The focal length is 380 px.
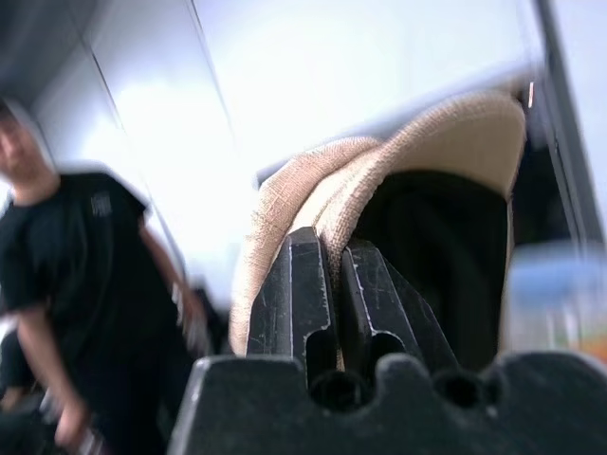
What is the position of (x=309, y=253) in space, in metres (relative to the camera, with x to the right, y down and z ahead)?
(0.002, 0.006, 0.080)

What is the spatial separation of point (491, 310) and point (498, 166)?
0.064 m

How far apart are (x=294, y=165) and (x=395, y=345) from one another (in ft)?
0.287

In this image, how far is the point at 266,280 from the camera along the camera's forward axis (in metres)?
0.078

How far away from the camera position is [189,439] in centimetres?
4.7

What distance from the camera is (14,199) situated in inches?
41.29

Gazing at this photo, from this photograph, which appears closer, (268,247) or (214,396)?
(214,396)

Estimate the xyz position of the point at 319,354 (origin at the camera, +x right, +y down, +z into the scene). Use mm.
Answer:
(3, 22, 65)

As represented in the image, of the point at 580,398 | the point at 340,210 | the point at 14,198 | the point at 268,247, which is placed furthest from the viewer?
the point at 14,198

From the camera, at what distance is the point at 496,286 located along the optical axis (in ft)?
0.543

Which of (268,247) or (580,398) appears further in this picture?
(268,247)

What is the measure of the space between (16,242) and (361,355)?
1.251 metres

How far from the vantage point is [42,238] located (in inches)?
41.26

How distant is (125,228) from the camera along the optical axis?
1205 millimetres

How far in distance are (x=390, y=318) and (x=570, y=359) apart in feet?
0.089

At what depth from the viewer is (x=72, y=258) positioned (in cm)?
108.0

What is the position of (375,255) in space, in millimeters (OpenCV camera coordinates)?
(16, 6, 82)

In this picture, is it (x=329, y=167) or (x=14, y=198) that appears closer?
(x=329, y=167)

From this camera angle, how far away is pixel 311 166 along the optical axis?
0.439 feet

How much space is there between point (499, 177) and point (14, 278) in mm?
1223

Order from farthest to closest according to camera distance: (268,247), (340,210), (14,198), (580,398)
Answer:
(14,198) > (268,247) > (340,210) > (580,398)

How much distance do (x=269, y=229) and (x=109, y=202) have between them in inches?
48.04

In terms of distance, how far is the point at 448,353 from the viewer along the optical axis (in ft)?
0.211
